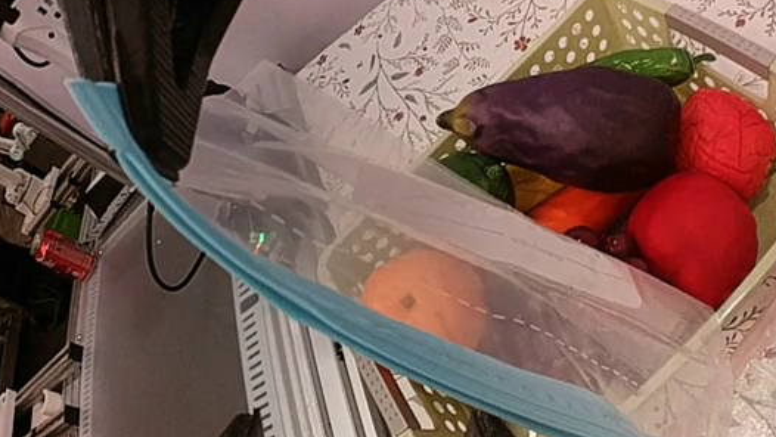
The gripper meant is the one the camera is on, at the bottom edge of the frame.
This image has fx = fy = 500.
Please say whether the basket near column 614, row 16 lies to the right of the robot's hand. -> Yes.
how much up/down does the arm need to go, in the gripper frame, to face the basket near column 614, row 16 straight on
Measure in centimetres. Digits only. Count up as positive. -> 5.5
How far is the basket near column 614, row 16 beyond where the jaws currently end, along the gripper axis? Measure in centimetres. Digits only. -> 27.4
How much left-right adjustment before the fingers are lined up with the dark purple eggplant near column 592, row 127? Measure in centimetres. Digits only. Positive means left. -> -12.6
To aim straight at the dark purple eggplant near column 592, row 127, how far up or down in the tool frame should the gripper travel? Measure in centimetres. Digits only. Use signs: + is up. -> 0.5
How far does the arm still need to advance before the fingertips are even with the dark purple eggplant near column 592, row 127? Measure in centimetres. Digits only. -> 17.3
